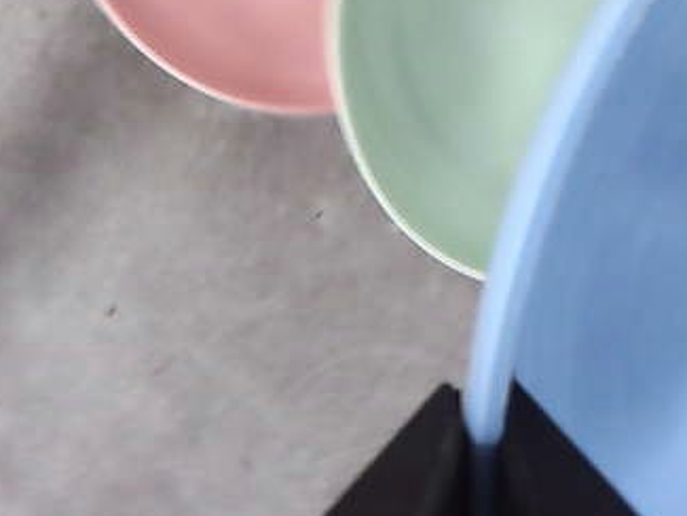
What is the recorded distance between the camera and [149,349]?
49.6 cm

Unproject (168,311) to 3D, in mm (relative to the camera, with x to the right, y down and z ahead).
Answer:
(-86, 26, 494)

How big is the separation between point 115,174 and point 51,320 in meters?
0.081

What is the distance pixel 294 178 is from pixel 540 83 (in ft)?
0.517

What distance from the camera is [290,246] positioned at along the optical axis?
0.470 m

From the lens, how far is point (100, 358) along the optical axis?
507 mm

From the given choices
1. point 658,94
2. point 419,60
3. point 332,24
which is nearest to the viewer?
point 658,94

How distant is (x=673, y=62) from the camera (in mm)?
124

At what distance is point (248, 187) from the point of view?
48.4 cm

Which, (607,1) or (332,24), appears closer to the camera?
(607,1)

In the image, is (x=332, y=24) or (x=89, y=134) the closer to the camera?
(x=332, y=24)

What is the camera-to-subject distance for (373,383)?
443mm

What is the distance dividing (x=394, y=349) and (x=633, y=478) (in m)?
0.300

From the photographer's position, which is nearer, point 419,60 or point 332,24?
point 332,24

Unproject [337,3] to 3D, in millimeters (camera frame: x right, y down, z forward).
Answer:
(-2, -78, 290)

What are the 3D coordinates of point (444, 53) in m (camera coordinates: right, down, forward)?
(0.036, -0.073, 0.336)

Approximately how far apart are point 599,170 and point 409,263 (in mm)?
317

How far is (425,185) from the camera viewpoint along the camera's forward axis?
34.1cm

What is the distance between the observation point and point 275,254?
1.551ft

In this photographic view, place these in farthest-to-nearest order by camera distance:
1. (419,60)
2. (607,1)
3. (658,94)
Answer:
(419,60) → (658,94) → (607,1)

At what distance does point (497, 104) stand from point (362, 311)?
0.452 ft

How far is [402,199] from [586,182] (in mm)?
208

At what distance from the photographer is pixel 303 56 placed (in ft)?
1.367
